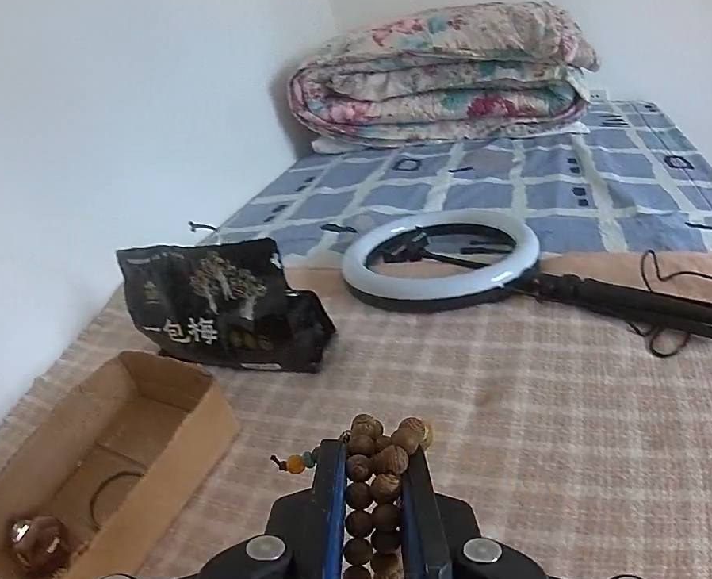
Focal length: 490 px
Q1. Which of the two, point (x=330, y=425) or point (x=250, y=139), is further from the camera?
A1. Point (x=250, y=139)

Q2. What's the camera's distance to point (x=426, y=366)?
A2. 17.7in

Q3. depth of point (x=303, y=68)
A3. 42.5in

Q4. Point (x=577, y=222) or point (x=384, y=1): which one is nearer the camera?
A4. Point (x=577, y=222)

Q5. Guess how far point (x=371, y=388) is from the lens.
A5. 17.3in

Q6. How far apart, point to point, are point (x=250, y=139) and point (x=577, y=222)?
A6. 29.6in

